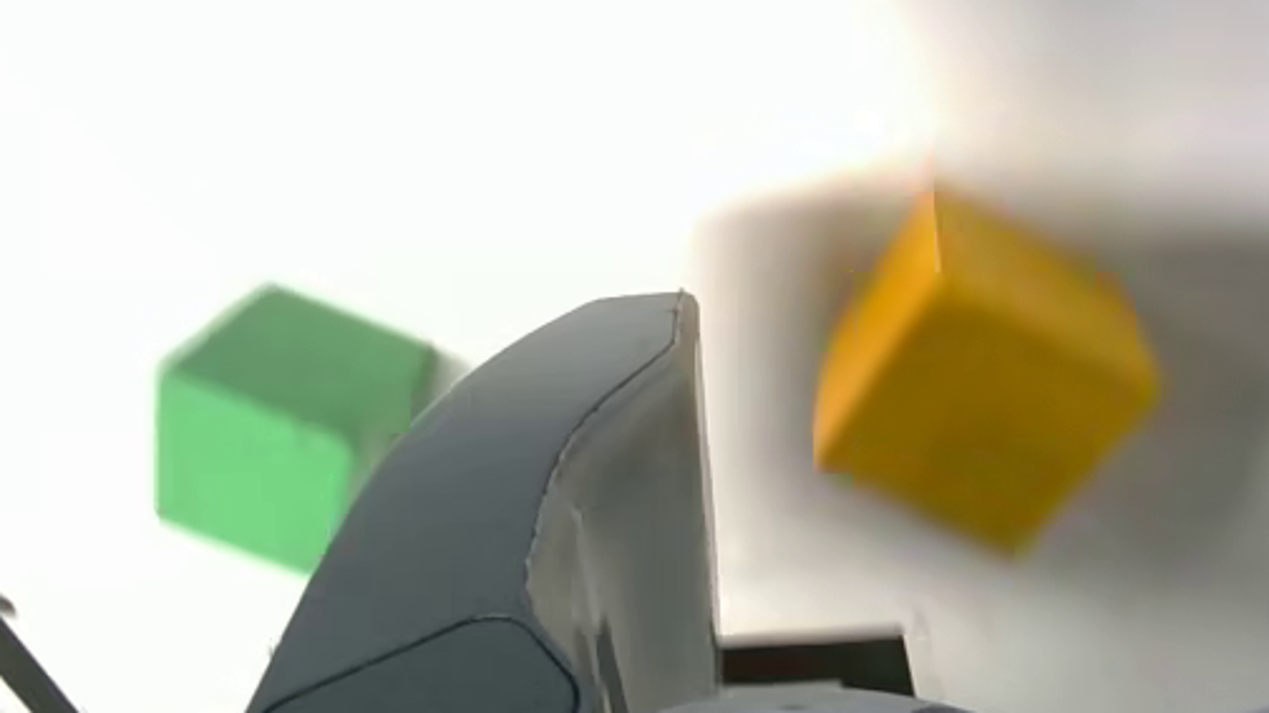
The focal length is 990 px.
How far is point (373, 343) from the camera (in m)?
0.21
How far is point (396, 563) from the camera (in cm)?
8.1
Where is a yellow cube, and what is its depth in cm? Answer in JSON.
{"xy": [985, 374], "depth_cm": 15.2}
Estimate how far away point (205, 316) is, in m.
0.22
